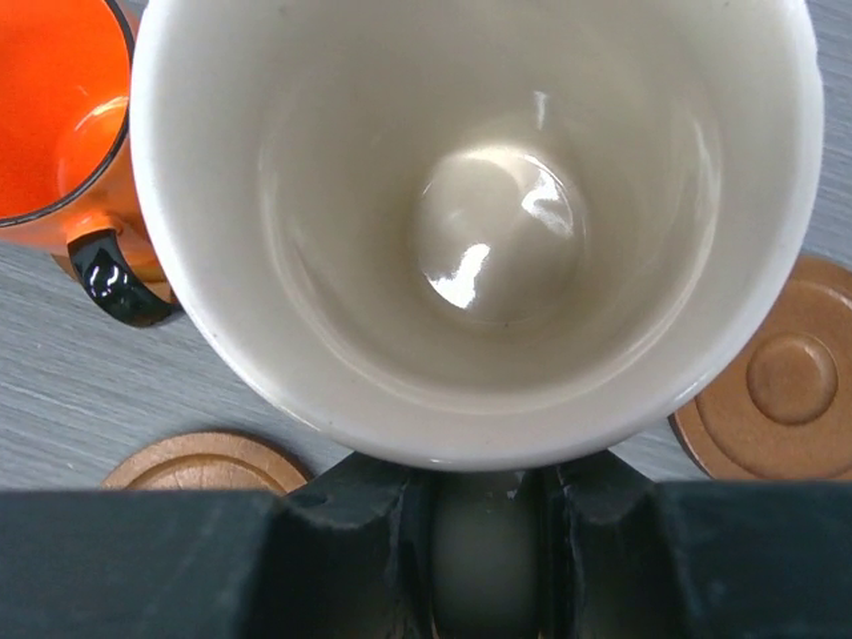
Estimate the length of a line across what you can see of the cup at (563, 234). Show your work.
Real size ~ 8.5 cm
Opposite edges: (152, 234), (803, 234)
Size in pixels = 803 - 152 = 651 px
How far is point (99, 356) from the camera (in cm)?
25.3
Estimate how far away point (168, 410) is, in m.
0.25
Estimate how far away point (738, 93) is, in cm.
8.5
